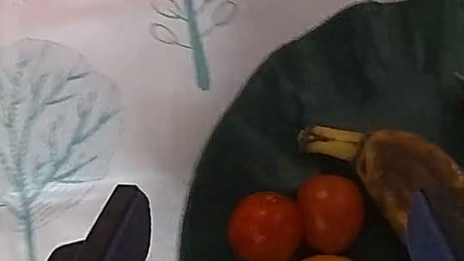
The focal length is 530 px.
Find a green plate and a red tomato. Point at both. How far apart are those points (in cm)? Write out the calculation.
Green plate: pixel (386, 65), depth ~ 23.1 cm
Red tomato: pixel (263, 227), depth ~ 18.4 cm
Gap in the image plane ~ 8.0 cm
Depth gap = 23.1 - 18.4 = 4.7 cm
Straight-line distance = sqrt(gap in the image plane**2 + depth gap**2) = sqrt(8.0**2 + 4.7**2) = 9.3 cm
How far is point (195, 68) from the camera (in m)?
0.240
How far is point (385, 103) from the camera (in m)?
0.230
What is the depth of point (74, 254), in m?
0.091
